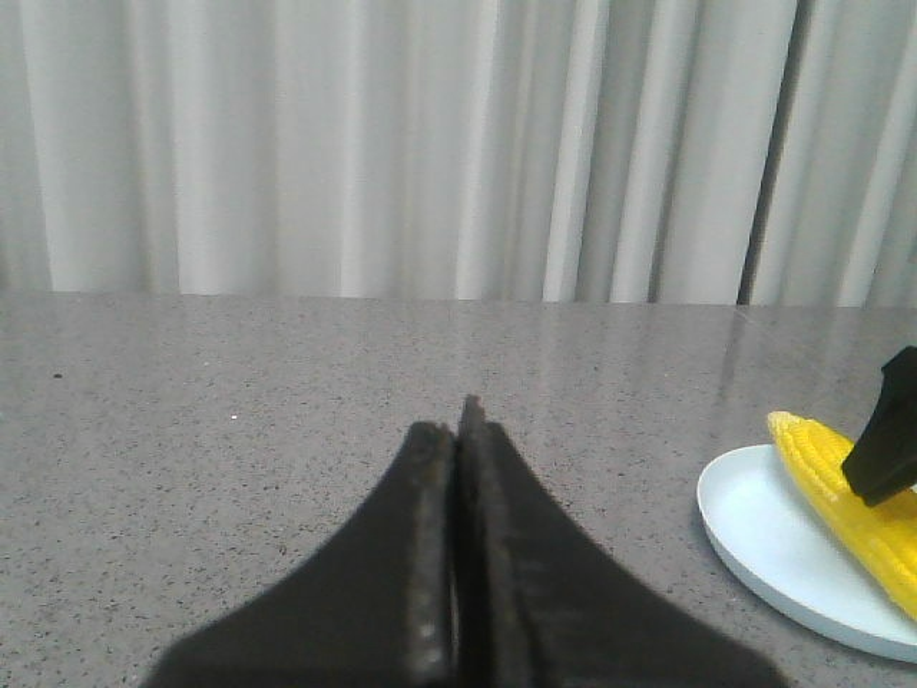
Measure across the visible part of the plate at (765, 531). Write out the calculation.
Actual size ≈ 14.3 cm
Edges: (714, 461), (867, 651)
Apparent size = √((867 − 714)² + (651 − 461)²) = 244 px
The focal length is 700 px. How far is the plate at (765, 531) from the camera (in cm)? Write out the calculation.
Distance from the camera = focal length × actual size ÷ apparent size = 700 × 14.3 ÷ 244 = 41.0 cm
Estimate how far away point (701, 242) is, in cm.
85.2
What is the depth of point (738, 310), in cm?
83.9
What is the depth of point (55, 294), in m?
0.759
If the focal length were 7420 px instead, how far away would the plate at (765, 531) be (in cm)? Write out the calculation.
Distance from the camera = focal length × actual size ÷ apparent size = 7420 × 14.3 ÷ 244 = 434.9 cm
